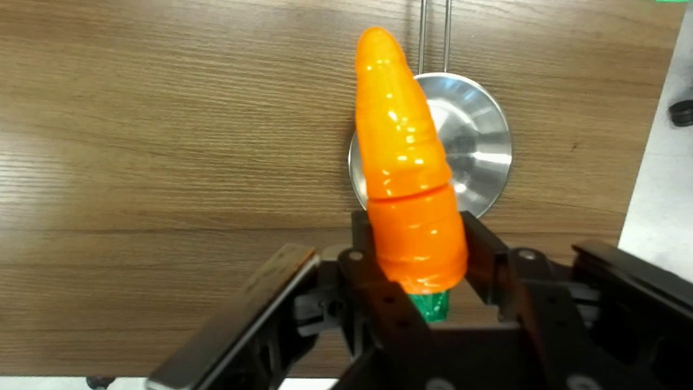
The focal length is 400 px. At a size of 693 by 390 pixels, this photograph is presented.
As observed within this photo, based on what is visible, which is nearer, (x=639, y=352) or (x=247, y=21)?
(x=639, y=352)

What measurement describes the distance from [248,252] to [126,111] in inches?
6.12

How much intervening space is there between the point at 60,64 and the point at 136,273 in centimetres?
18.3

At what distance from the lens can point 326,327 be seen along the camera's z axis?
12.1 centimetres

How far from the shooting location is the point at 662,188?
1159 mm

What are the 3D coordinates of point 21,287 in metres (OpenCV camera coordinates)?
(-0.289, 0.081, 0.354)

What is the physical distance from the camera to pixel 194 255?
0.36m

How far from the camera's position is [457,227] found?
14.7 centimetres

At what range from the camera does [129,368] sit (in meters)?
0.39

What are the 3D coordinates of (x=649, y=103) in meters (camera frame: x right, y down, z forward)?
(0.276, -0.085, 0.363)

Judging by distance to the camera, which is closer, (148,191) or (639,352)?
(639,352)

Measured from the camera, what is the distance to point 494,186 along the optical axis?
0.35 meters

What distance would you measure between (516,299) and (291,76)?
0.27 metres

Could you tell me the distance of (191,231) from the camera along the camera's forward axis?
0.36 meters

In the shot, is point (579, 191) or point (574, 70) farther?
point (579, 191)

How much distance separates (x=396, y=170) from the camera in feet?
0.47

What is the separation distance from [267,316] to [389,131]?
7.8cm

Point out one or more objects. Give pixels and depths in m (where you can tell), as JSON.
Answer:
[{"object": "carrot plushie", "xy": [409, 163], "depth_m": 0.141}, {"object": "brown wooden table", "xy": [163, 163], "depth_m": 0.336}, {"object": "pan", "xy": [479, 146], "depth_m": 0.353}, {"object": "thin wire handle", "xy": [447, 38]}]
